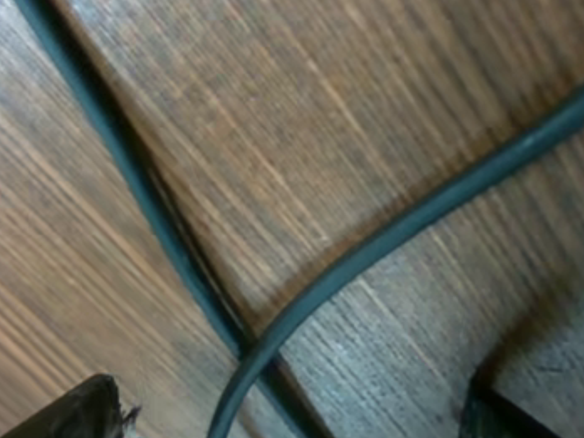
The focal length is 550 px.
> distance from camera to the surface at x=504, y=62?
About 64 millimetres
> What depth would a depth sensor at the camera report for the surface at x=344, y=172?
About 78 millimetres
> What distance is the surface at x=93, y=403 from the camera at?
About 84 millimetres
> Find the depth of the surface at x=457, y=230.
About 78 millimetres
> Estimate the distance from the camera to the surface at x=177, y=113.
About 81 millimetres
